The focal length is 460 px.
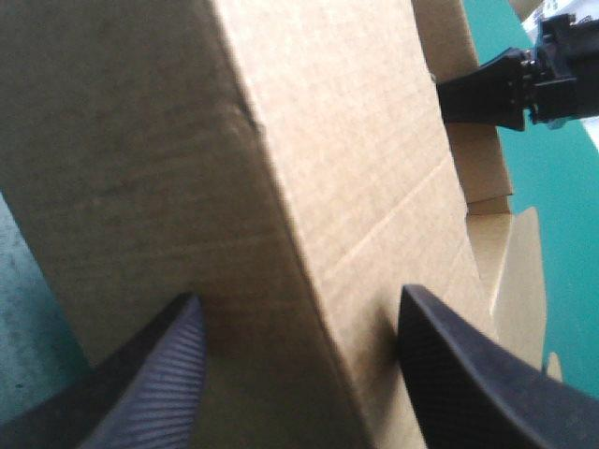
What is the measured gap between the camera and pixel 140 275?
12.2 centimetres

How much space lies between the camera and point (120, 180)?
0.113 metres

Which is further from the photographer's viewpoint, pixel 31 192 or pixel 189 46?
pixel 31 192

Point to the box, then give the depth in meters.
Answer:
(328, 140), 0.116 meters

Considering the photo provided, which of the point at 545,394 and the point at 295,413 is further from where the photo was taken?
the point at 295,413

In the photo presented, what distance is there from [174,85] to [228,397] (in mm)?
81

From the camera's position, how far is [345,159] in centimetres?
12.3

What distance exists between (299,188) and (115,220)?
51 mm

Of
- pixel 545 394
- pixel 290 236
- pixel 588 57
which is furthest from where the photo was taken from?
pixel 588 57

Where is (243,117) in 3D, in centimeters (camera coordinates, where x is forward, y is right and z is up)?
(9.1, -1.0, 1.7)

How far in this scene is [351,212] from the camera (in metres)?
0.120

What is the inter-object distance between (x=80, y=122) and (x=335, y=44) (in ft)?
0.228

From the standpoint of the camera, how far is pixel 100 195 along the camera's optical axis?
11.8 cm

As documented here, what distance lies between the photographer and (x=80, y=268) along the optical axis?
13.4 cm

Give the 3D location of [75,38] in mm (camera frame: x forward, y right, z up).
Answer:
(103, -49, 36)

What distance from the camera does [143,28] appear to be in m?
0.094

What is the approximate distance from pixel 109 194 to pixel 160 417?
5.6cm

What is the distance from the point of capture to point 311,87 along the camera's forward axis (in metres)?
0.113
